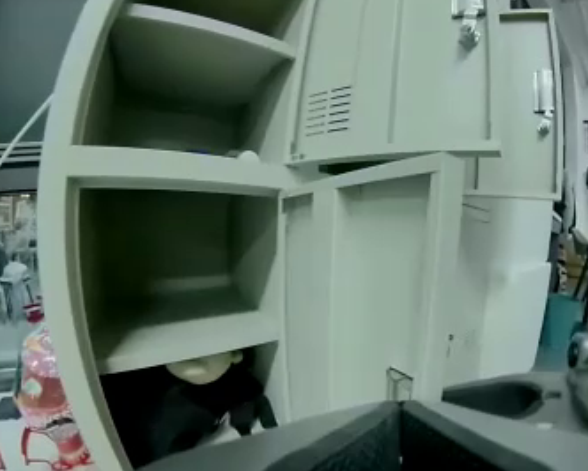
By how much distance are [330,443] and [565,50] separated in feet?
21.670

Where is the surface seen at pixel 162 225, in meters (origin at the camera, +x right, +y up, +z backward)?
(-0.314, 0.026, -0.658)

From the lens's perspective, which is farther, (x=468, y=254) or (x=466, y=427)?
(x=468, y=254)

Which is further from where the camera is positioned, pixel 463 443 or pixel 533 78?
pixel 533 78

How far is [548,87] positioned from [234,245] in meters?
0.745

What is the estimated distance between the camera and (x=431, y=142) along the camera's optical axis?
0.230m

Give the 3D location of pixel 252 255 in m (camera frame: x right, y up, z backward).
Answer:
(-0.083, -0.040, -0.556)

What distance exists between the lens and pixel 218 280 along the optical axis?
2.365ft

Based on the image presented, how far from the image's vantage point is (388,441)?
78mm

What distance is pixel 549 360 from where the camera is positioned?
81.3 cm

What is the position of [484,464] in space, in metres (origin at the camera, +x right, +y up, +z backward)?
(0.044, -0.060, -0.041)

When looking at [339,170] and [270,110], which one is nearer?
[339,170]

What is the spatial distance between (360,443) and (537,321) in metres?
1.208

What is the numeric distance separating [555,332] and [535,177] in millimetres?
1209

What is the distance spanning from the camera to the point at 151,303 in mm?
574

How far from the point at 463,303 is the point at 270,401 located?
1.666 ft

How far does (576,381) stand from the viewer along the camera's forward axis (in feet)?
0.245

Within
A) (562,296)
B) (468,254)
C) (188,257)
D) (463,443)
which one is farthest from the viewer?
(562,296)

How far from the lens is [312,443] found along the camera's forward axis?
6.7 centimetres

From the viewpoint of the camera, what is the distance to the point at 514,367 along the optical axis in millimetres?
688

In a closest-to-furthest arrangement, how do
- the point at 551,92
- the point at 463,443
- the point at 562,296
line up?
the point at 463,443, the point at 551,92, the point at 562,296

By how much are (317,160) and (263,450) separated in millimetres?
295

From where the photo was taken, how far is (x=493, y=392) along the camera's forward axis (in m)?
0.131
